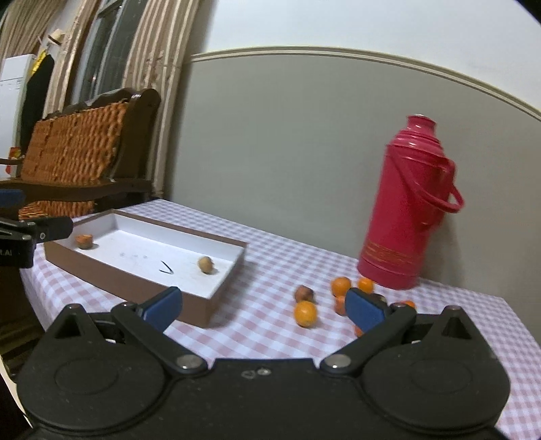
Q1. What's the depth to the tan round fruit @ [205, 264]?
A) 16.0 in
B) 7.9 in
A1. A) 16.0 in

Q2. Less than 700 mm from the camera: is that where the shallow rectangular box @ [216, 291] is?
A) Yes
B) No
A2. A) Yes

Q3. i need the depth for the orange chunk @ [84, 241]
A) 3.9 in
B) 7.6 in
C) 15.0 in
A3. C) 15.0 in

